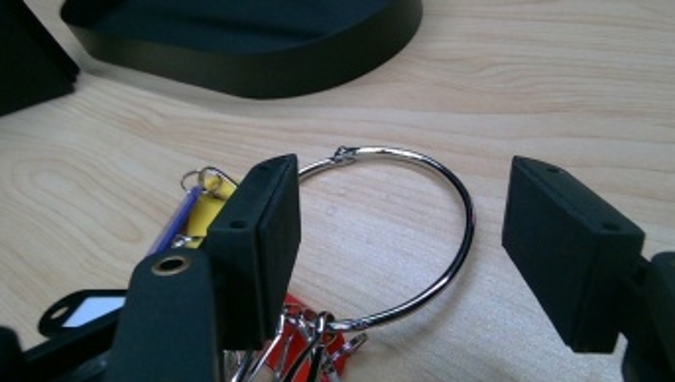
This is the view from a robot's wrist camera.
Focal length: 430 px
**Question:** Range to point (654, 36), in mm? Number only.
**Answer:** 197

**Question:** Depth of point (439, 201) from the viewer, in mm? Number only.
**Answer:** 166

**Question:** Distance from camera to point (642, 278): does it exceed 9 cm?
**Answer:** No

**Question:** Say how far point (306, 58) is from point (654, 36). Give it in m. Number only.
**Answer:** 0.174

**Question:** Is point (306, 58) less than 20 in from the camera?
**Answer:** Yes

